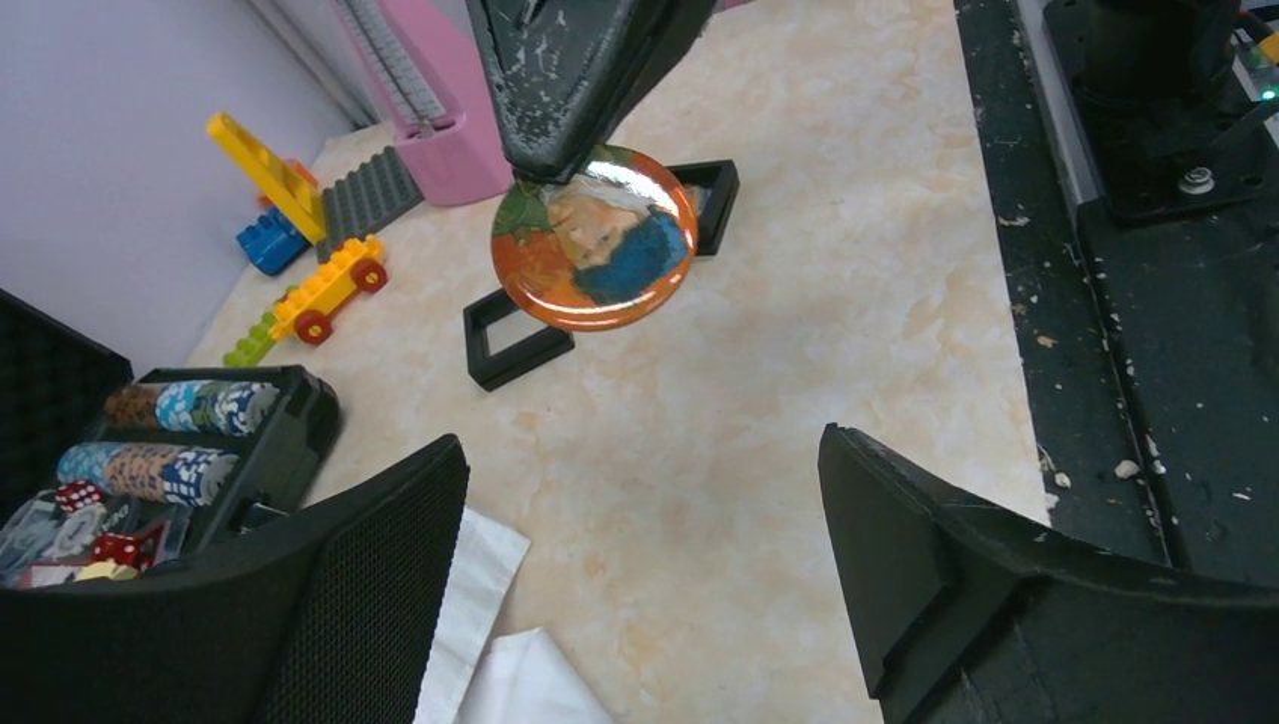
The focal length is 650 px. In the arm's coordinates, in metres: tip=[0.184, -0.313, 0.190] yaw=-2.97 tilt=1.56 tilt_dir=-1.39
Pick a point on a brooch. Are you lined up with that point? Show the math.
Brooch: pixel (596, 236)
Spot straight below the gripper: (825, 647)
Error right in the image ≈ 0.006 m (as if seen from straight overhead; perspective puts the point's pixel left of the landing spot)
Error up in the image ≈ 0.025 m
Image right, in the arm's axes = (cos(yaw), sin(yaw)) = (cos(-2.97), sin(-2.97)) = (-0.985, -0.171)
Image up, in the arm's axes = (-sin(yaw), cos(yaw)) = (0.171, -0.985)
Move = error right × image right + error up × image up = 0.006 × (-0.985, -0.171) + 0.025 × (0.171, -0.985) = (-0.002, -0.026) m
Goal = tip + move = (0.184, -0.313) + (-0.002, -0.026) = (0.182, -0.339) m
Distance to move = √((-0.002)² + (-0.026)²) = 0.026 m
Lined up (within 0.02 m)? 0.026 ≥ 0.02, so no
